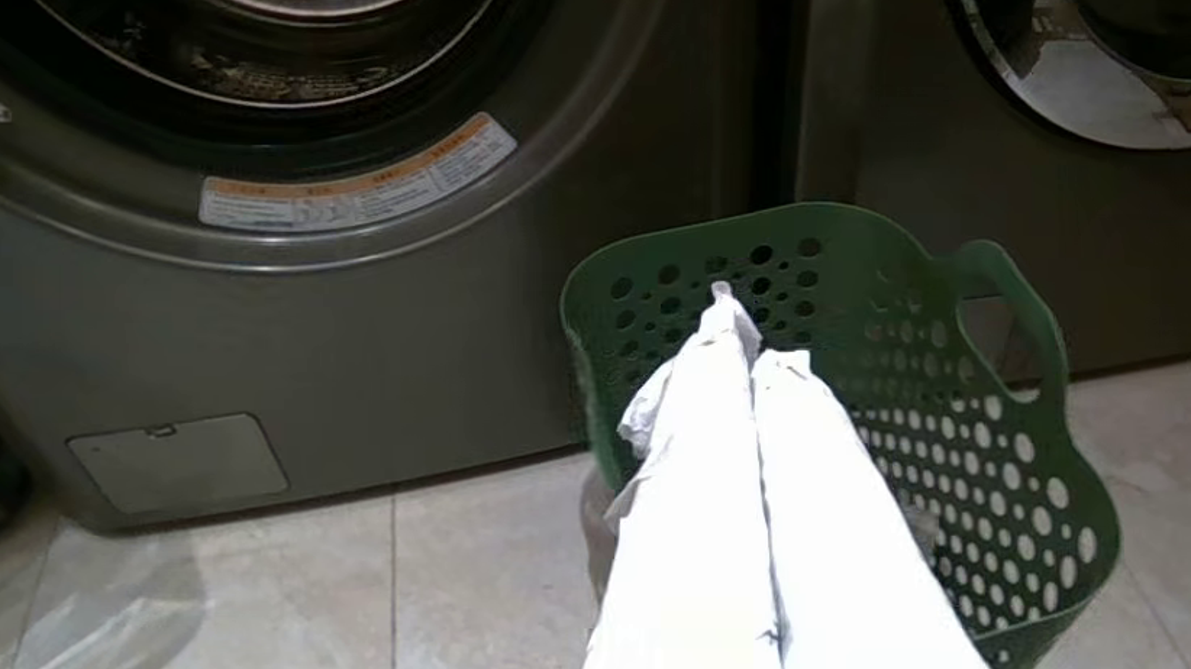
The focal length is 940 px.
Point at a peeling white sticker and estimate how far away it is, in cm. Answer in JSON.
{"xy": [361, 200], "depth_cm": 73.8}
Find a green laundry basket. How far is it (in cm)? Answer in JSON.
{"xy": [843, 290], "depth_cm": 78.8}
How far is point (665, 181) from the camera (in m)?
0.787
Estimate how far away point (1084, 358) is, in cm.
100.0
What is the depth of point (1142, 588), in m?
0.855
